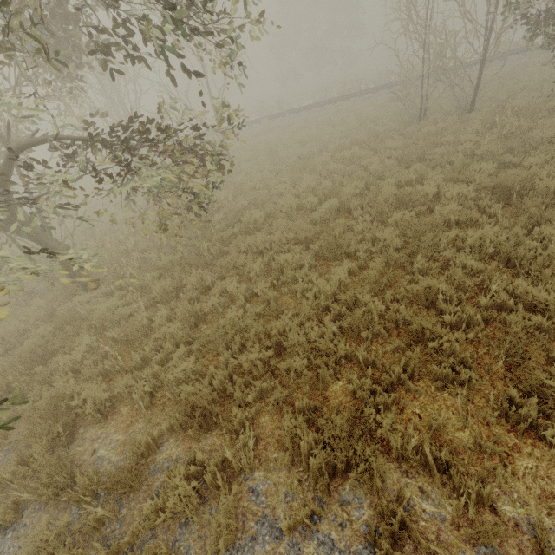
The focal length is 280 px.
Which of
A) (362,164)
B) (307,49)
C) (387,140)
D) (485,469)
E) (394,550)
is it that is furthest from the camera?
(307,49)

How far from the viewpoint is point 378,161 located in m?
9.62

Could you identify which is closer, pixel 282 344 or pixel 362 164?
pixel 282 344

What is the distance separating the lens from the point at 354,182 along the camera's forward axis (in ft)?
27.2

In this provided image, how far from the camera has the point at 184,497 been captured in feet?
10.3

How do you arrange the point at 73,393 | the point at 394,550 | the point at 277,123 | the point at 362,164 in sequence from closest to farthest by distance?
1. the point at 394,550
2. the point at 73,393
3. the point at 362,164
4. the point at 277,123

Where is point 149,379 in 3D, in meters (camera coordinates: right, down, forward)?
(-2.20, 1.75, 4.77)

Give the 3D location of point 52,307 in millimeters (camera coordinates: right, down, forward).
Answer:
(-6307, 838, 7777)

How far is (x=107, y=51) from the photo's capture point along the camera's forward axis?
182 inches

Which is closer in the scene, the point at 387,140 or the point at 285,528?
the point at 285,528

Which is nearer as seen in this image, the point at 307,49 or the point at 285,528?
the point at 285,528

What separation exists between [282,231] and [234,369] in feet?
13.4

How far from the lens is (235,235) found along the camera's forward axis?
870cm

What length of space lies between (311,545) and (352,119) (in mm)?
18290

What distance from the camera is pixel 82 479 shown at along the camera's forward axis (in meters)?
3.44

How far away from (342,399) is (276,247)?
4.07 m

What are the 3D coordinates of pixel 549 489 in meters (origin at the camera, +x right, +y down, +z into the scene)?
(2.65, 2.07, 2.71)

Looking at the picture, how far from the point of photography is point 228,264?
6945 millimetres

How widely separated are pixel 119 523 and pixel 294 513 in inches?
82.3

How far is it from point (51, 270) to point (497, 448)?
5.72 metres

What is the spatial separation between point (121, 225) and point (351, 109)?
16.9 meters

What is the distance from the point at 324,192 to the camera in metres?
8.78

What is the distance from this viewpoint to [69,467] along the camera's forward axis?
369 centimetres
